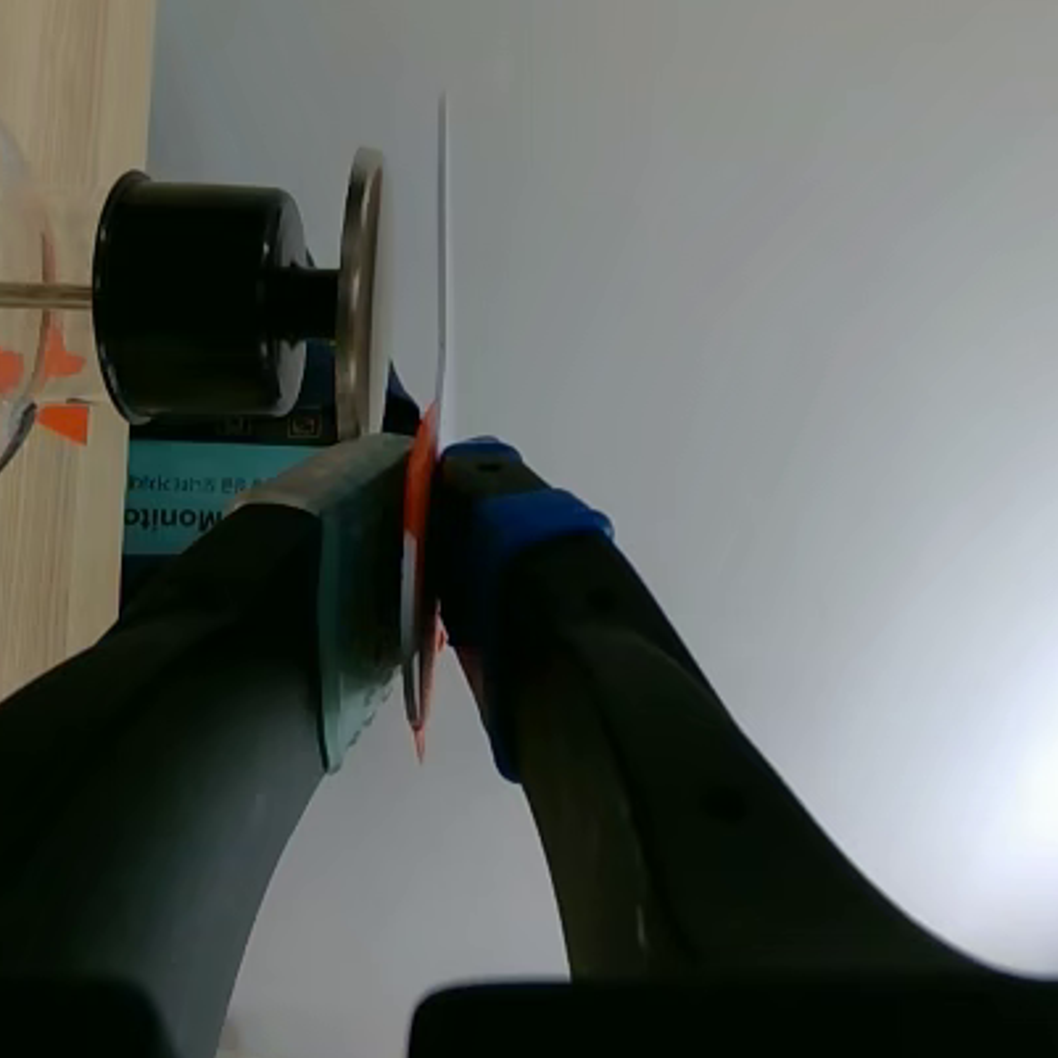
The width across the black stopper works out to 3.5 centimetres.
